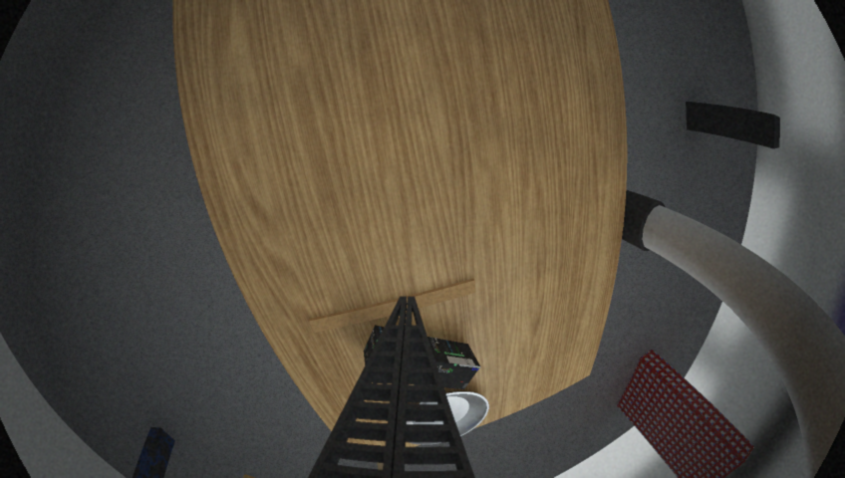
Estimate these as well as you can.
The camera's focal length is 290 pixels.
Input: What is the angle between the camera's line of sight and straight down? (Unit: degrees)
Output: 25 deg
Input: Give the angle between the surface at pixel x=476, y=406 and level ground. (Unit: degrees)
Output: 25 deg
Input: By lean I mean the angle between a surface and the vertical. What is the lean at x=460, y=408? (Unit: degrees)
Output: 90 deg
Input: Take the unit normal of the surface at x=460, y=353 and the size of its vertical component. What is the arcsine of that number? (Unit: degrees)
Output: 0 deg
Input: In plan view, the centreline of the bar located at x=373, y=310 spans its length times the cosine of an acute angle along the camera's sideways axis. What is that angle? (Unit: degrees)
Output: 9 deg
